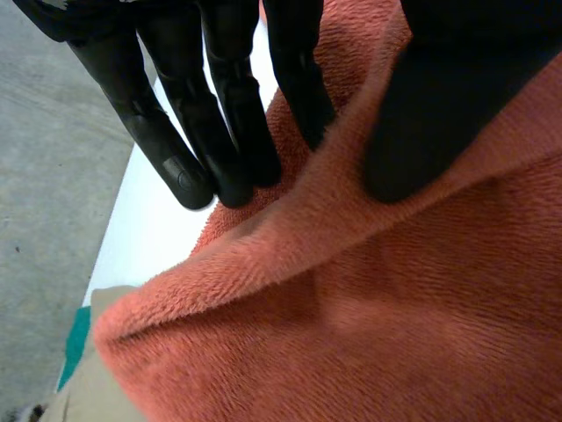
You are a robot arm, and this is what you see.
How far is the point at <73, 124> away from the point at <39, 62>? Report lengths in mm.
91 millimeters
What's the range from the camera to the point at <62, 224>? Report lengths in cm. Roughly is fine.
50 centimeters
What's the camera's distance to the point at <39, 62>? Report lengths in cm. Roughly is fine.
49 centimeters
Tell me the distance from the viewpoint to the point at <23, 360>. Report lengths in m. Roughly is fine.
0.47 meters
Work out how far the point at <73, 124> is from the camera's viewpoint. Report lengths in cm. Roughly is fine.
51 centimeters
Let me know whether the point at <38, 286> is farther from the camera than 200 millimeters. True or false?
true
